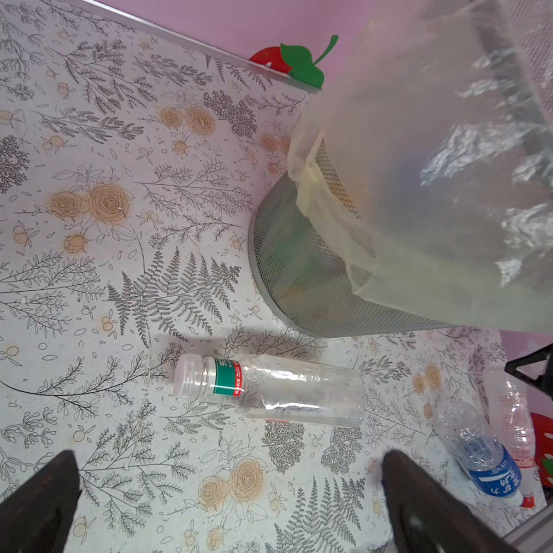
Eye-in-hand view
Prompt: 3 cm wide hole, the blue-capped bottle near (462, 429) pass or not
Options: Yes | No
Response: No

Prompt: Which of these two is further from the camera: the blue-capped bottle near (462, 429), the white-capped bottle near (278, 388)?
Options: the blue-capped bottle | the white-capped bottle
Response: the blue-capped bottle

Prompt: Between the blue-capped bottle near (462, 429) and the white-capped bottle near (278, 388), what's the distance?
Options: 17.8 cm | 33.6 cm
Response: 33.6 cm

